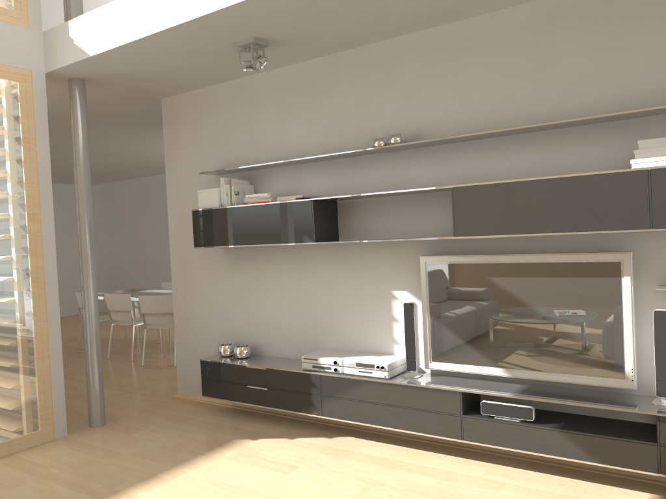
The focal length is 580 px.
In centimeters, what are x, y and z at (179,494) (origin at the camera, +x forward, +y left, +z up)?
(323, 86, -137)

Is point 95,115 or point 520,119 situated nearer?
point 520,119

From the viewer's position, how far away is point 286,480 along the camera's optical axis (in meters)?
3.34

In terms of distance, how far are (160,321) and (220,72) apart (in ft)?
10.7

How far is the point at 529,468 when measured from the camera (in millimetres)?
3336

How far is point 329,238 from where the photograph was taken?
408 centimetres

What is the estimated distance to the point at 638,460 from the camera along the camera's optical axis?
2872mm

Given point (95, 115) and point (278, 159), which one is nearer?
point (278, 159)

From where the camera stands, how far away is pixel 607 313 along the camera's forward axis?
10.2ft

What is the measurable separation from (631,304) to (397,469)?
1610 mm

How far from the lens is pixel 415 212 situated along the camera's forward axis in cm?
382

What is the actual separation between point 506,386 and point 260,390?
1.81 metres

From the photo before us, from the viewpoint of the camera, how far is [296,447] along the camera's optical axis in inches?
152

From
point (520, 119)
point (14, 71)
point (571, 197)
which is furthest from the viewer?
point (14, 71)

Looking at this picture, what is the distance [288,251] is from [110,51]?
6.09 feet

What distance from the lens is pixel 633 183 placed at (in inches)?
111

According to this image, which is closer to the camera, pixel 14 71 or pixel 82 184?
pixel 14 71

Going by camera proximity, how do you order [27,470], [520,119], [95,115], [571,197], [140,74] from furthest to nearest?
[95,115], [140,74], [27,470], [520,119], [571,197]

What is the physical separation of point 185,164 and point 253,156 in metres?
0.80

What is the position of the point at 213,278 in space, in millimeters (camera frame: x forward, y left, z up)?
(4927, 1025, -247)

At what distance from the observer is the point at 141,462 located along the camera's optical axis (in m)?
3.72

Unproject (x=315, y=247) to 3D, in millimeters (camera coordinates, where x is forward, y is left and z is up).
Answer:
(4303, 133, 12)

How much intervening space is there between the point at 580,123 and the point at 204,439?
3.19 metres
